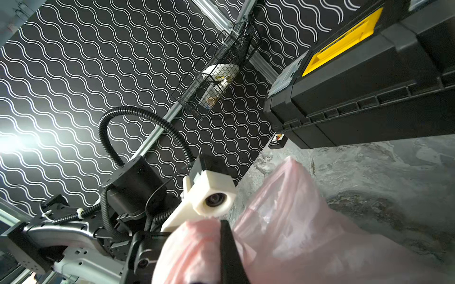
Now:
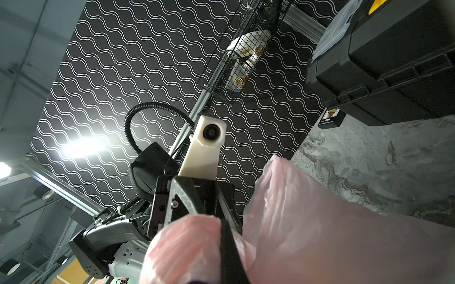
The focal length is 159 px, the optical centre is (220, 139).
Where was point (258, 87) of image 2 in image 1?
[224, 108]
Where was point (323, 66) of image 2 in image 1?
[275, 102]
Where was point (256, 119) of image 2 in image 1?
[220, 135]
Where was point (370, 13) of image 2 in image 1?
[303, 75]
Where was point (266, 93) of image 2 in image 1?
[230, 114]
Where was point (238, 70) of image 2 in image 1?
[212, 91]
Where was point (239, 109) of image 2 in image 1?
[207, 124]
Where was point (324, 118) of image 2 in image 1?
[273, 140]
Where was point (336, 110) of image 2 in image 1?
[281, 135]
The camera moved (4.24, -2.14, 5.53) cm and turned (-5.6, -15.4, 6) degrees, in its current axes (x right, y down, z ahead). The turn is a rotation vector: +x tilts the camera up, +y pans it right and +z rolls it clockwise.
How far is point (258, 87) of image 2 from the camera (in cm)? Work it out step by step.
Match in image 1: (224, 108)
Lens distortion: small
With the camera's turn undone = (224, 108) rotated by (5.6, 15.4, -6) degrees = (264, 87)
Parallax in x = 264 - 258 = 6 px, too small to triangulate
Depth by eye ≈ 61.3 cm
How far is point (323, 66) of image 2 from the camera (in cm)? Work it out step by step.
Match in image 1: (275, 102)
Lens distortion: small, but non-square pixels can throw off triangulation
Depth by eye ≈ 27.7 cm
